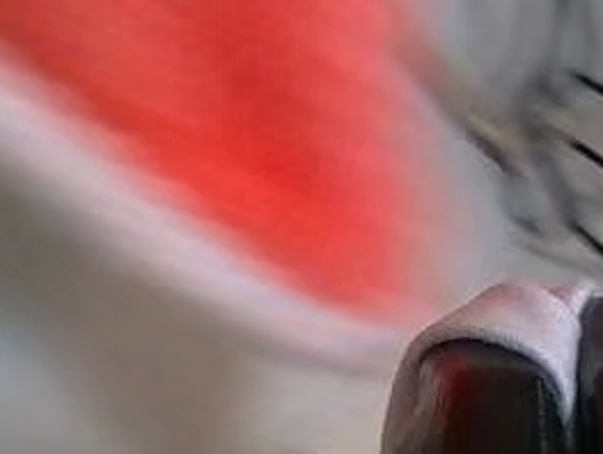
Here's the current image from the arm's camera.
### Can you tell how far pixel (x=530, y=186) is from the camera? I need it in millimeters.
About 501 millimeters.

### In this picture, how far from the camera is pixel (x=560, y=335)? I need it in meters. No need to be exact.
About 0.08 meters from the camera.

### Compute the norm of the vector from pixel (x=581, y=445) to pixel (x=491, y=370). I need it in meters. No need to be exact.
Roughly 0.01 meters in a straight line.

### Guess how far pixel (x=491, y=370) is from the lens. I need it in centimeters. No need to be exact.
About 7 centimeters from the camera.

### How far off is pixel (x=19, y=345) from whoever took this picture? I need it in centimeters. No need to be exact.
The camera is 26 centimeters from pixel (x=19, y=345).

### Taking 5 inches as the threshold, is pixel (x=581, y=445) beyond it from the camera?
No

